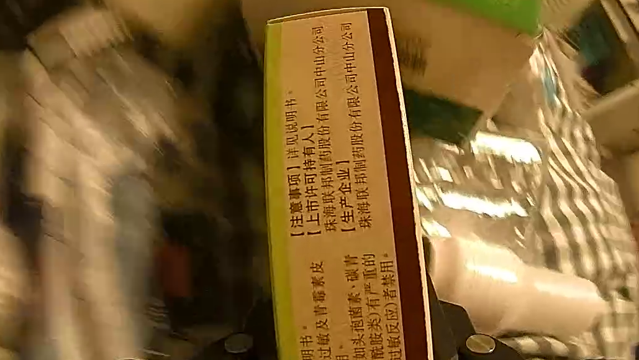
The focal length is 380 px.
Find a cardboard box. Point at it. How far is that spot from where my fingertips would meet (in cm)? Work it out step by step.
Where the fingertips would meet: at (356, 274), depth: about 13.1 cm
Cardboard box: at (349, 281), depth: about 7.0 cm
Forward = object depth - fingertip depth = 7.0 - 13.1 = -6.1 cm
Right of the fingertips: about -0.1 cm
Down from the fingertips: about -1.5 cm
Distance = sqrt(forward^2 + right^2 + down^2) = sqrt((-6.1)^2 + (-0.1)^2 + (-1.5)^2) = 6.3 cm
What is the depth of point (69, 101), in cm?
10.1
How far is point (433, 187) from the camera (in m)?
0.185
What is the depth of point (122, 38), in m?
0.119
